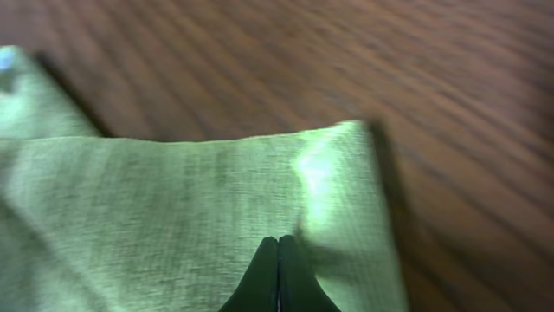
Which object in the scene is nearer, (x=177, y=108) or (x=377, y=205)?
(x=377, y=205)

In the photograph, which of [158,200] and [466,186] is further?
[158,200]

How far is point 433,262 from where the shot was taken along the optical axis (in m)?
0.094

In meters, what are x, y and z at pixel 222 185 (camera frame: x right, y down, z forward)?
(-0.022, 0.013, 0.118)

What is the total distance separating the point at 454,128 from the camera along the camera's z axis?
3.94 inches

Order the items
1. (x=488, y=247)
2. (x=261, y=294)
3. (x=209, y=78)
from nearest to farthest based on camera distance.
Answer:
(x=261, y=294)
(x=488, y=247)
(x=209, y=78)

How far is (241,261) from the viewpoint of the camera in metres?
0.106

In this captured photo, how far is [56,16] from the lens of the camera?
0.179 meters

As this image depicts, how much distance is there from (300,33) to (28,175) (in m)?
0.143

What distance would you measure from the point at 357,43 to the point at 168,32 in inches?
3.87

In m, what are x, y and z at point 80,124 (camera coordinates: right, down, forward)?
(-0.103, -0.016, 0.147)

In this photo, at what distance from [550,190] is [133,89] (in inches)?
7.03

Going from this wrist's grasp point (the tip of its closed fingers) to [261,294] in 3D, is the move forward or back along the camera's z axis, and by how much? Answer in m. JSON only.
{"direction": "back", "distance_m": 0.033}

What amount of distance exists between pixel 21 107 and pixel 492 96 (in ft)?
0.745

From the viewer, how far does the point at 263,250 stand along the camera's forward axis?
0.276 feet

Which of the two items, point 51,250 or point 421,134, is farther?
point 51,250

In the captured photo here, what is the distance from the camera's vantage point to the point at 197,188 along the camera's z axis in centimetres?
11.9

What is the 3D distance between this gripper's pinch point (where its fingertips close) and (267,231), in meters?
0.014

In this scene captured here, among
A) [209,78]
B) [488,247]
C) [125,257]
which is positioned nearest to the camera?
[488,247]

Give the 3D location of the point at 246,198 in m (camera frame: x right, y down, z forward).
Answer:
(-0.011, 0.017, 0.113)

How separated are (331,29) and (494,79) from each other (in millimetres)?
64

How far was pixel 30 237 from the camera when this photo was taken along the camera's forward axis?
130mm

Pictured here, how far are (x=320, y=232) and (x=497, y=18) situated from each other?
102 mm

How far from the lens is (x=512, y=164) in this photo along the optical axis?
0.093m

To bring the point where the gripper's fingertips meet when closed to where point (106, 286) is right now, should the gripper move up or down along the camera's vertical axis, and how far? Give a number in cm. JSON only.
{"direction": "down", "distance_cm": 1.8}

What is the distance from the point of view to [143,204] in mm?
120

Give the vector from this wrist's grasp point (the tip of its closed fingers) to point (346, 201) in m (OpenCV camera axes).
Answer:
(0.026, -0.018, 0.006)
